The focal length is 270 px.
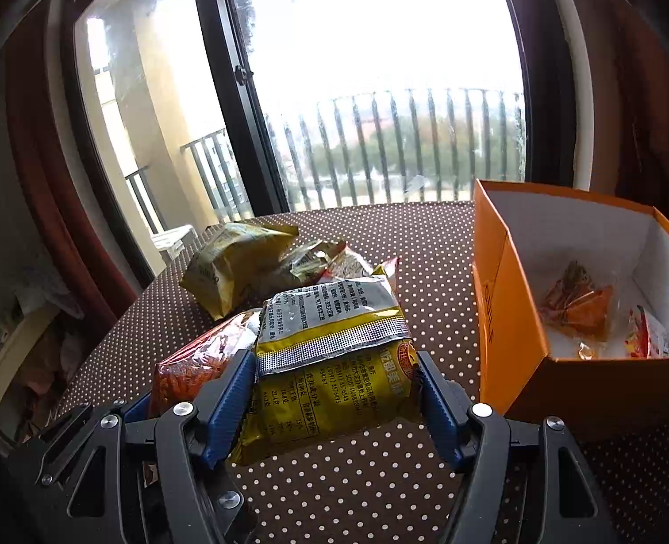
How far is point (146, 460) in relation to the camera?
0.174 feet

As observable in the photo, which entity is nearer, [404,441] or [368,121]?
[404,441]

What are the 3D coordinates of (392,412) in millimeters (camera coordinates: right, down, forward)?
(21, 50, 88)

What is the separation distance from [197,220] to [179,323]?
7.463 feet

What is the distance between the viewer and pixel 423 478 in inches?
5.51

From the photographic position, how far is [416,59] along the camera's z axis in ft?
1.555

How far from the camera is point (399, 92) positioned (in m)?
0.539

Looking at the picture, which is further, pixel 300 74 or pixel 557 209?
pixel 300 74

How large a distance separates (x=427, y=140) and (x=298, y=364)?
66.6 centimetres

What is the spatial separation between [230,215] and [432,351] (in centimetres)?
248.2

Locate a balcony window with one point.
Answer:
[379,92]

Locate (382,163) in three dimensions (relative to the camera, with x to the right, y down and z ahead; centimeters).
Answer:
(12.5, -28.3, 66.3)

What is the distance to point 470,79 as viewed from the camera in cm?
46.8

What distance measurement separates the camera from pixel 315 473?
0.158 meters

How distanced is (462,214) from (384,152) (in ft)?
1.024

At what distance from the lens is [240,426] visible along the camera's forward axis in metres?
0.086

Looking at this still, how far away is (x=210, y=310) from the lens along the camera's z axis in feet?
0.998
